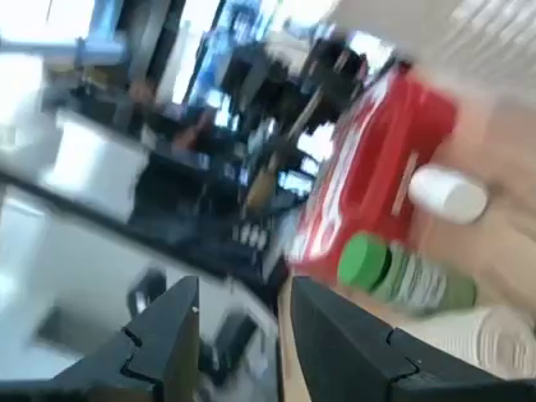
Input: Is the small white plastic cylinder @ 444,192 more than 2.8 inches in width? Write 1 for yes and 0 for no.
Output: 0
